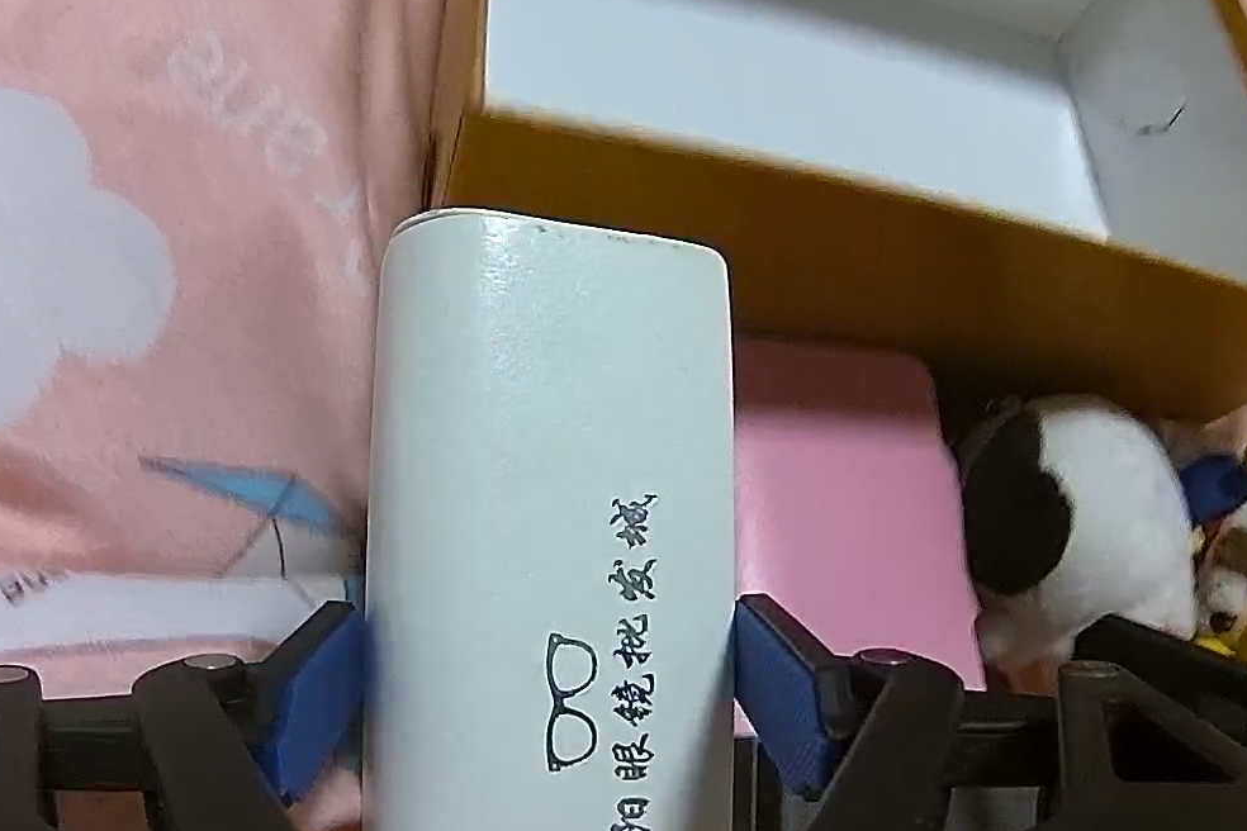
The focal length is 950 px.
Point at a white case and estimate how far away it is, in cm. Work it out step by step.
Pixel: (551, 508)
Edges: (367, 543), (735, 550)
Apparent size = √((735 - 367)² + (550 - 543)²) = 368 px
True size ≈ 5.7 cm
Depth = focal length · true size / apparent size = 950 · 5.7 / 368 = 14.7 cm
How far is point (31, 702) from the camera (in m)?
0.083
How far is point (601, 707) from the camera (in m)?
0.134
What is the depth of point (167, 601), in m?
0.161
